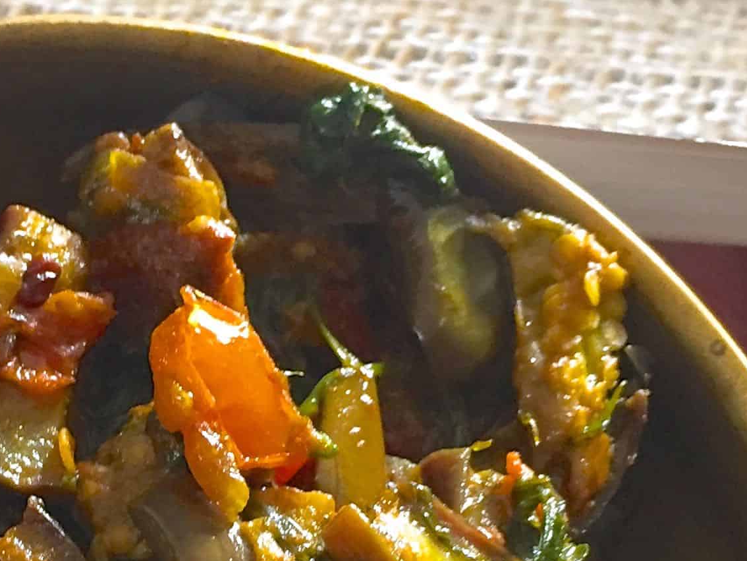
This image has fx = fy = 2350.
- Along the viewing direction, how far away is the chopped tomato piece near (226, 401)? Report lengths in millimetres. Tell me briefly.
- I'd say 209 millimetres.
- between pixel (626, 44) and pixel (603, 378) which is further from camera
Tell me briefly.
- Pixel (626, 44), it's more distant.
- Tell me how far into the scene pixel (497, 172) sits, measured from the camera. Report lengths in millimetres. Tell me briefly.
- Approximately 220 millimetres.
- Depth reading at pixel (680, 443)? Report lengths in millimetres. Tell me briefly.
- Its depth is about 227 millimetres.
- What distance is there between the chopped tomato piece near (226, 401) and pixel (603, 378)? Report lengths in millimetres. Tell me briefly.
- 37 millimetres
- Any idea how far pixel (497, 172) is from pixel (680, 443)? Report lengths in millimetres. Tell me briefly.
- They're about 32 millimetres apart.
